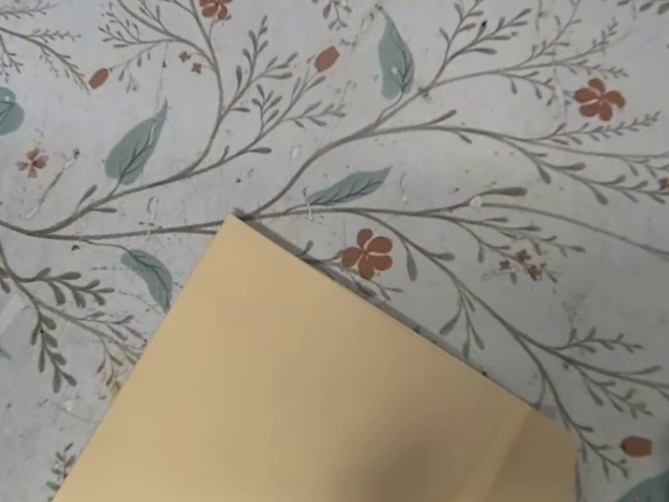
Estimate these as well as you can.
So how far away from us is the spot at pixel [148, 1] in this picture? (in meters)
Relative to the camera, the spot at pixel [148, 1] sits at a depth of 0.235 meters.
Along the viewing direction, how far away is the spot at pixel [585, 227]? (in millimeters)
The distance between the lens and the spot at pixel [585, 227] is 204 millimeters.
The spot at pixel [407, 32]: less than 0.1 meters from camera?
No
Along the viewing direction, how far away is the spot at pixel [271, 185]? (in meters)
The depth of the spot at pixel [271, 185] is 0.214 meters.
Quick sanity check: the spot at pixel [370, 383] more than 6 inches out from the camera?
Yes
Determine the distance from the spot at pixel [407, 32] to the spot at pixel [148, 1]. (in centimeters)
Measured in 3D, the distance from the spot at pixel [407, 32] to the spot at pixel [148, 1] is 9.8 centimeters.
